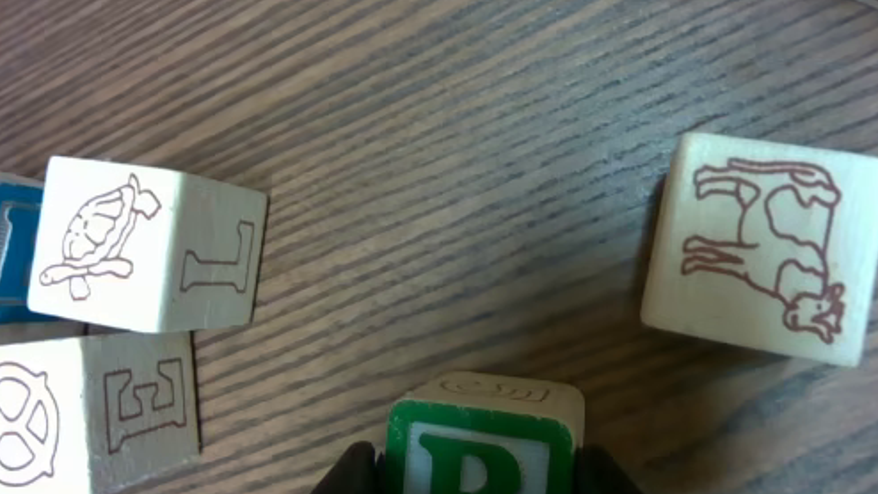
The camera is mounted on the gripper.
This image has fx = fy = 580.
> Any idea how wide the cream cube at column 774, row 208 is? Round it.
0.03 m
